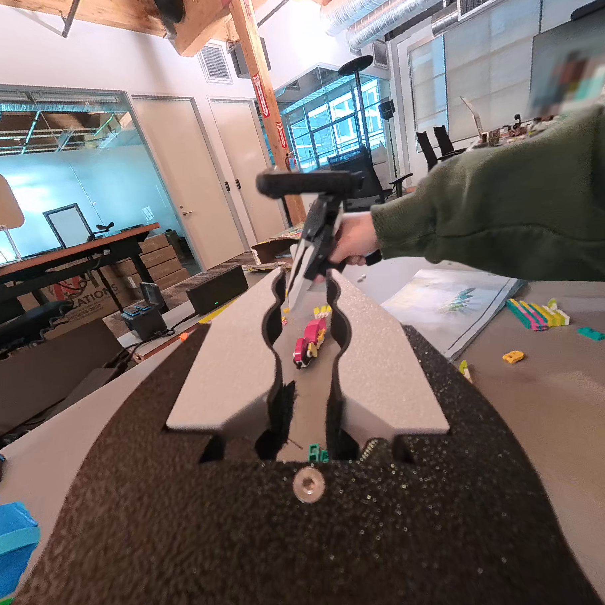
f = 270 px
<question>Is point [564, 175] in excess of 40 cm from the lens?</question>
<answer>No.</answer>
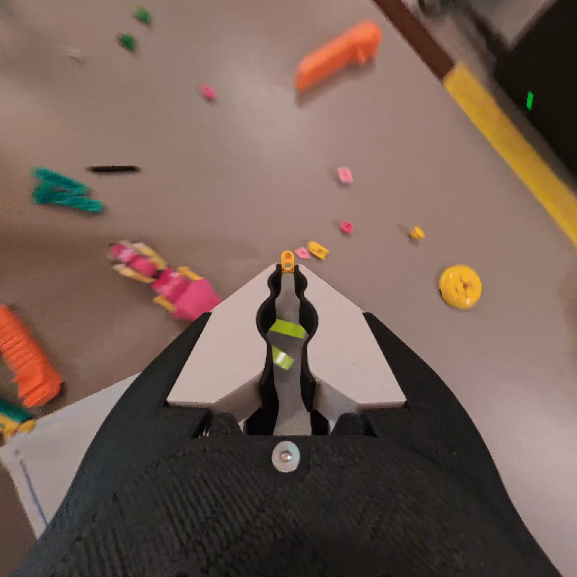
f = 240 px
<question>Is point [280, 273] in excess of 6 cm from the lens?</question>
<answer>Yes.</answer>
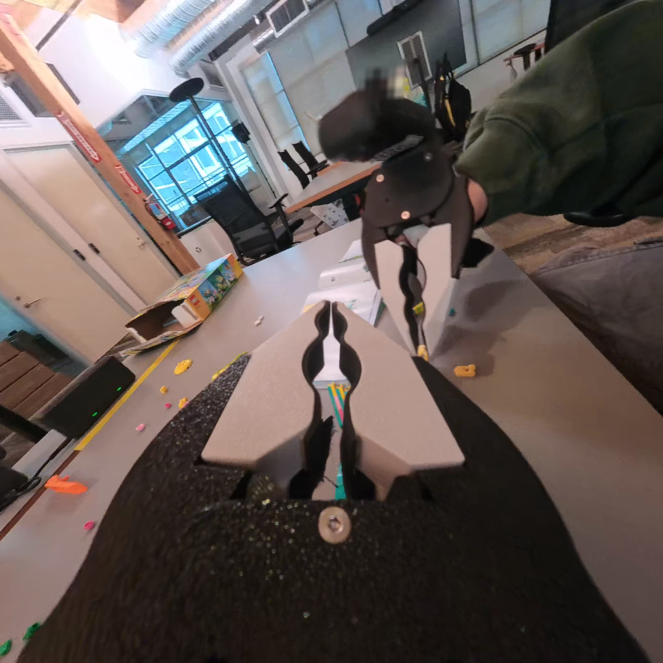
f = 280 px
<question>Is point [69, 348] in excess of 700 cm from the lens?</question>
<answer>No.</answer>
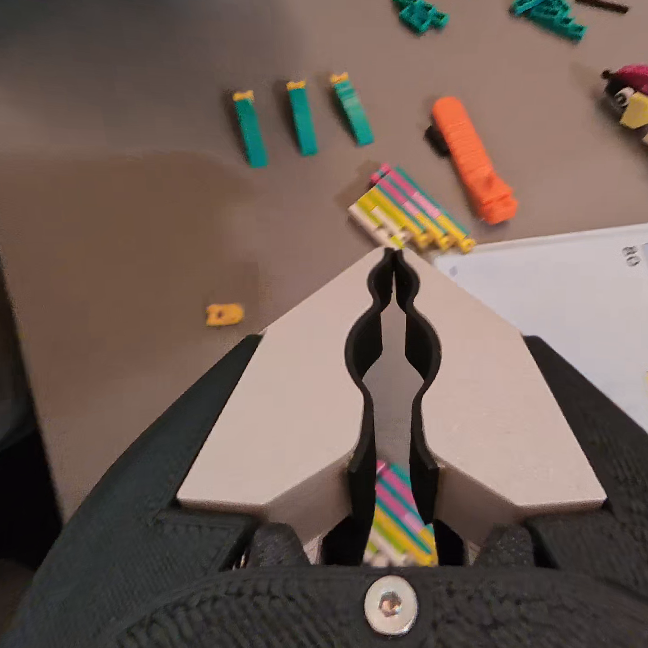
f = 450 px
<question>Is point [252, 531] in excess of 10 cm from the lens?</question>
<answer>No.</answer>
